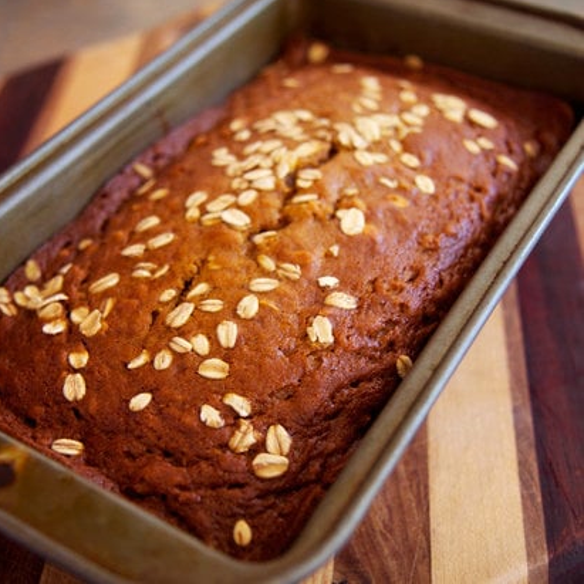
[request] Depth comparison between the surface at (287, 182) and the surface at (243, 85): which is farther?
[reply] The surface at (243, 85).
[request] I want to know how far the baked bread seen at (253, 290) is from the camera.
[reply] 37.6 cm.
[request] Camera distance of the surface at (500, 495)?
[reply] 37.8 cm.
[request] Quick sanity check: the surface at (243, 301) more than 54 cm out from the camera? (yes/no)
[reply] No.
